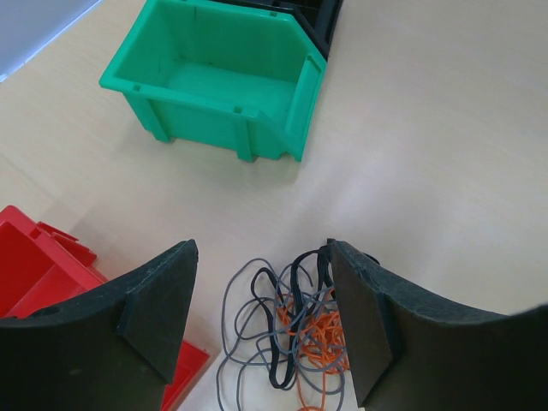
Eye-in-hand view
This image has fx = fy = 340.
[request] On which side, left or right, of the fingers is the green bin at <221, 74>?
A. left
B. right
[reply] A
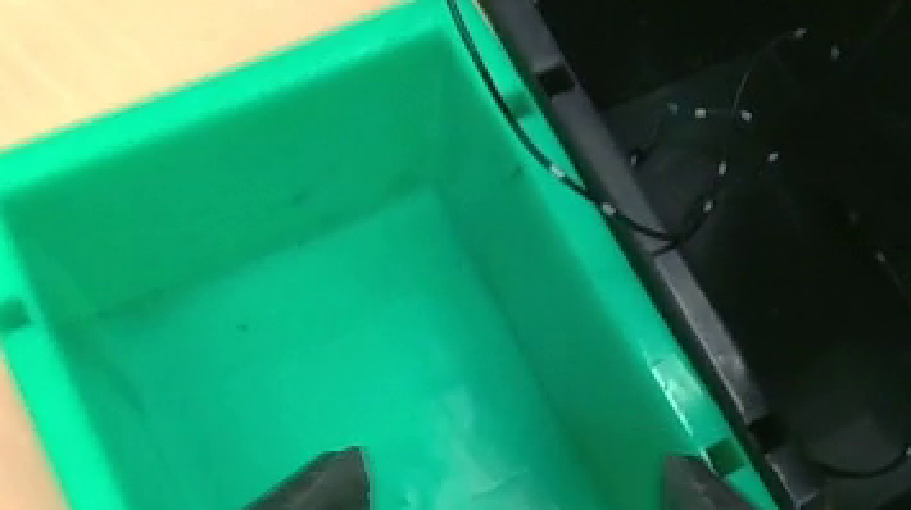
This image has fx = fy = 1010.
[request] On which side, left or right, of the fingers is the green bin at <301, 257>?
A. left
B. right
[reply] A
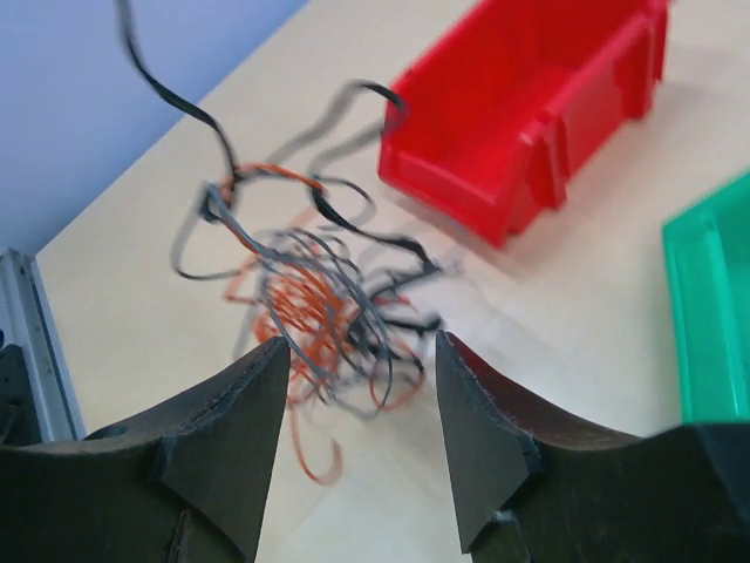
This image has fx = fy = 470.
[request] On which side, left or right, of the fingers is the red bin at <517, 96>?
A. right
B. left
[reply] A
